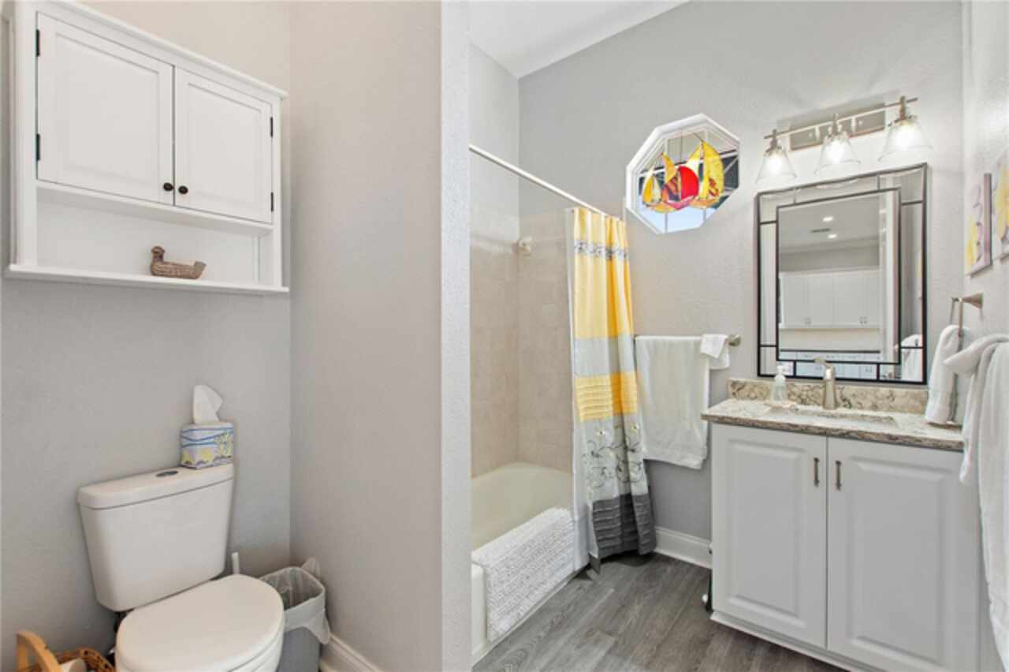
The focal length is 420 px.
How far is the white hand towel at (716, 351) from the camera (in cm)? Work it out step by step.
Opposite edges: (714, 334), (714, 369)
Real span ≈ 18.0 cm
Apparent span = 369 - 334 = 35 px
Depth = focal length * real span / apparent span = 420 * 18.0 / 35 = 216.0 cm
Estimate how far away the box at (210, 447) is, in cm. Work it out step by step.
Opposite edges: (179, 444), (234, 444)
Real span ≈ 19.3 cm
Apparent span = 234 - 179 = 55 px
Depth = focal length * real span / apparent span = 420 * 19.3 / 55 = 147.4 cm
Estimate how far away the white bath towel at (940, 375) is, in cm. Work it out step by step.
Opposite edges: (955, 324), (940, 424)
Real span ≈ 36.4 cm
Apparent span = sqrt((955 - 940)^2 + (424 - 324)^2) = 101 px
Depth = focal length * real span / apparent span = 420 * 36.4 / 101 = 151.4 cm
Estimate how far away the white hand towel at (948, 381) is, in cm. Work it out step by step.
Opposite edges: (954, 324), (941, 425)
Real span ≈ 36.3 cm
Apparent span = sqrt((954 - 941)^2 + (425 - 324)^2) = 102 px
Depth = focal length * real span / apparent span = 420 * 36.3 / 102 = 149.5 cm
